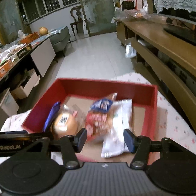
Prompt: Estimate how far from the lens the low cabinet at (x=42, y=52) is. In cm, please.
Response: 101.2

Prompt: In this image, which is closer: the spot at (x=27, y=39) or the spot at (x=116, y=13)?
Response: spot at (x=116, y=13)

Prompt: How far is the wafer pack at (x=51, y=117) from me, looking through this camera, in cm?
Response: 24.6

Prompt: Tell me the distance between the camera and the spot at (x=96, y=142). In cm, please.
Response: 23.1

Prompt: Depth estimate for the spot at (x=104, y=92), please. In cm, please.
Response: 29.9

Prompt: Is the spot at (x=96, y=32) out past 100cm from the camera?
Response: yep

Prompt: Guess how far the spot at (x=148, y=102) is from the lens. In cm, please.
Response: 26.2

